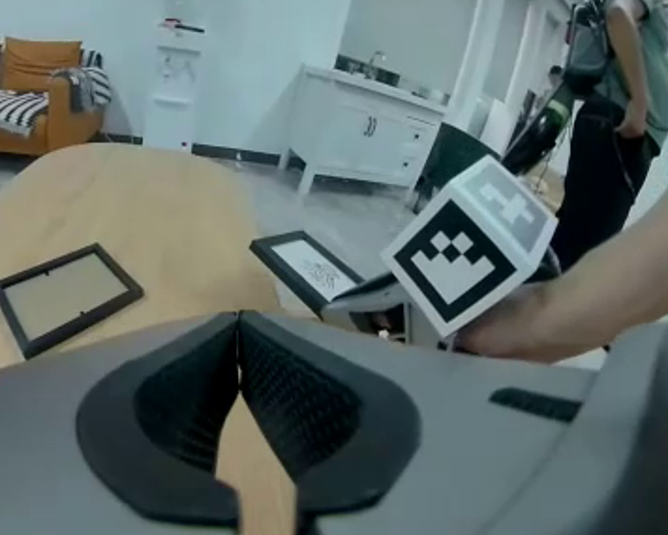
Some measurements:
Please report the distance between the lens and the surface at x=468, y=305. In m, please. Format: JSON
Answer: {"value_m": 0.16}
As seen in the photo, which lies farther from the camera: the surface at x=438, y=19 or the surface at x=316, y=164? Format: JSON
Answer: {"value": "surface at x=438, y=19"}
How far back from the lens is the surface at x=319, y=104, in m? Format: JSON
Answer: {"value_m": 1.53}
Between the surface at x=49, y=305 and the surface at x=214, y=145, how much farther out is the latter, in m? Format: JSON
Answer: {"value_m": 1.48}
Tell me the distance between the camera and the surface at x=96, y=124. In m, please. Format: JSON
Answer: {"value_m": 1.10}
